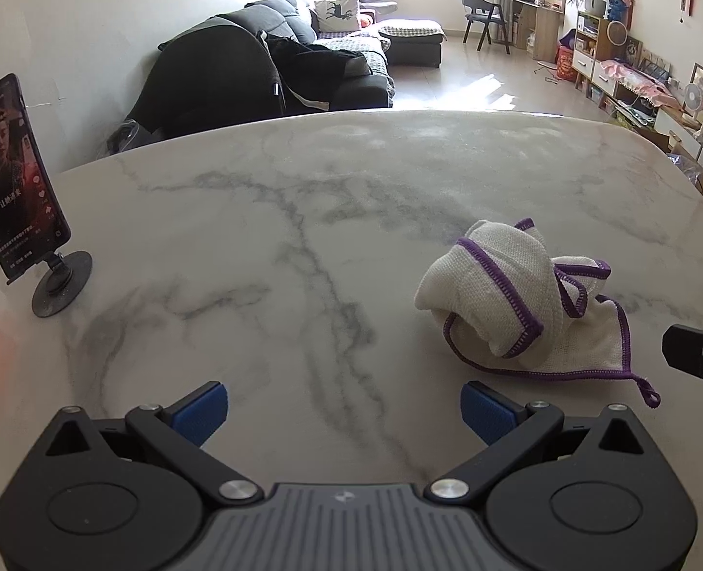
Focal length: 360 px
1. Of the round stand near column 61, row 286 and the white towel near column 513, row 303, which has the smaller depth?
The closer one is the white towel.
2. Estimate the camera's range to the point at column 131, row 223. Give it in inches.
Somewhere near 12.3 inches.
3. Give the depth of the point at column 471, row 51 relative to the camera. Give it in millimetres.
3186 millimetres from the camera.
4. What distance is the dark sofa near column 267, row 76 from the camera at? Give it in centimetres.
Its depth is about 83.5 centimetres.
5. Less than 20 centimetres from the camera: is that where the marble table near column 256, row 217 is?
No.
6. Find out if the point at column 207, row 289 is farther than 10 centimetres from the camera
Yes.
